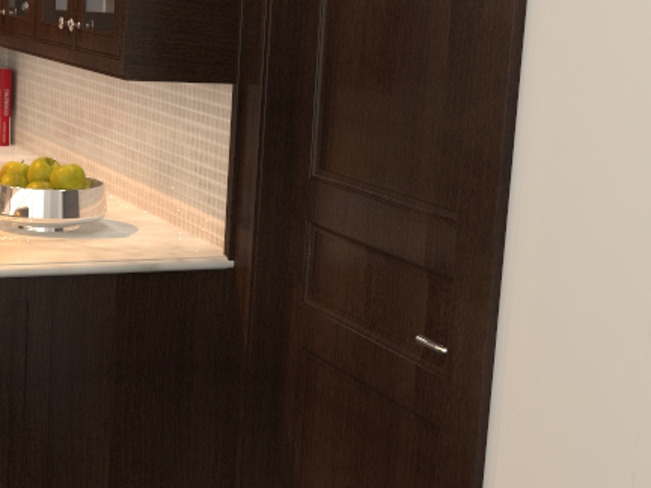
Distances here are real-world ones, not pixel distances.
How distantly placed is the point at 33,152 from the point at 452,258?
273 centimetres

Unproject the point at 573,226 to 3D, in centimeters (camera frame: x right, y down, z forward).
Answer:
(40, -3, 214)

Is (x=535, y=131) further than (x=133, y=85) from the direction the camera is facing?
No

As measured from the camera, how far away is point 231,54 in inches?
128

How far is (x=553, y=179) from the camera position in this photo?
2.18 m

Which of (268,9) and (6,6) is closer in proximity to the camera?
(268,9)

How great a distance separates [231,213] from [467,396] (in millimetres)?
1079

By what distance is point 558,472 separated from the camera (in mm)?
2195

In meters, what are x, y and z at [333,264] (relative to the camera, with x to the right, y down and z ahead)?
(0.02, 0.05, 3.07)

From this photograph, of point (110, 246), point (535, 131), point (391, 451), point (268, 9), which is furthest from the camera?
point (110, 246)

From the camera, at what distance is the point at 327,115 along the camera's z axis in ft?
10.1

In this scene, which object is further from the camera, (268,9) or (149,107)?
(149,107)

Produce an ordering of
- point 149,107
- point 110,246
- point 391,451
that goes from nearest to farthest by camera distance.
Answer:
point 391,451 → point 110,246 → point 149,107

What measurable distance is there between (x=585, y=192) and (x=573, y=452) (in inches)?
16.7

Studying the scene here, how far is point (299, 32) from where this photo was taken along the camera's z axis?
316 cm

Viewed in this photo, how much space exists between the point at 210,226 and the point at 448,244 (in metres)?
1.02

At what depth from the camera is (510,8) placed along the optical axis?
2.23 m

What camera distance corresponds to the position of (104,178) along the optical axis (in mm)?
4227

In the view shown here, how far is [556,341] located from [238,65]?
1341 millimetres

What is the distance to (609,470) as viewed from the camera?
2.08 metres

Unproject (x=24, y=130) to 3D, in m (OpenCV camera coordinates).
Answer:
(-1.14, -0.43, 5.06)

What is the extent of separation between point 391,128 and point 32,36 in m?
1.45

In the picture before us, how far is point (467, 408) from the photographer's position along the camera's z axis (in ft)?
7.91
